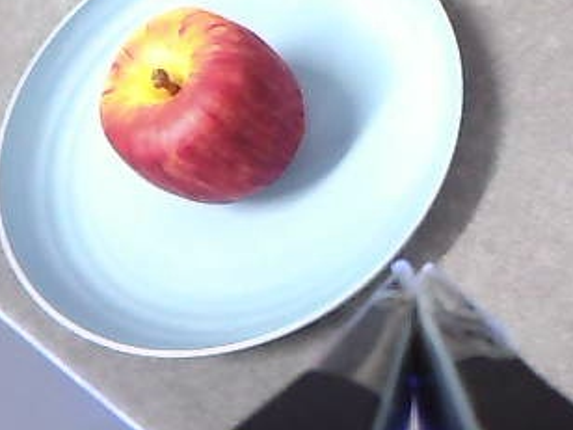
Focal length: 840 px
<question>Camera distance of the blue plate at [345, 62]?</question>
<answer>The estimated depth of the blue plate at [345, 62] from the camera is 0.369 m.</answer>
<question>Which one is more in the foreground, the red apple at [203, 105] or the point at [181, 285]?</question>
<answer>Weighing the red apple at [203, 105] against the point at [181, 285] for camera distance, the nearer is the red apple at [203, 105].</answer>
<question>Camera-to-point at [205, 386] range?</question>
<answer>Along the camera's viewing axis, the point at [205, 386] is 0.336 m out.</answer>
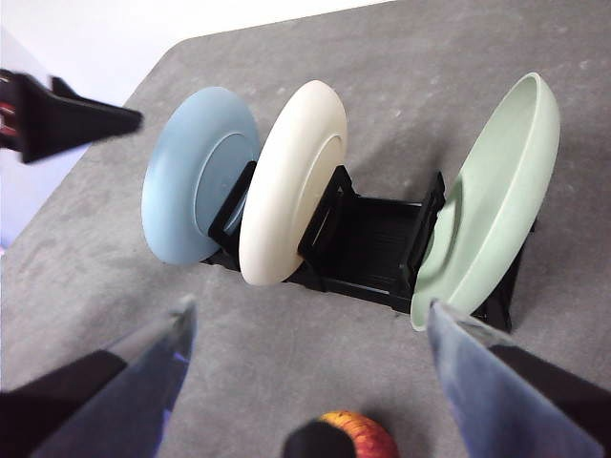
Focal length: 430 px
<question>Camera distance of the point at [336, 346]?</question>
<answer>The estimated depth of the point at [336, 346] from the camera is 0.409 m.</answer>
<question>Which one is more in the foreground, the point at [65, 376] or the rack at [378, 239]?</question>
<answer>Weighing the point at [65, 376] against the rack at [378, 239] for camera distance, the nearer is the point at [65, 376].</answer>
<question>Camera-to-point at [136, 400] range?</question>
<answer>Along the camera's viewing axis, the point at [136, 400] is 0.094 m out.</answer>
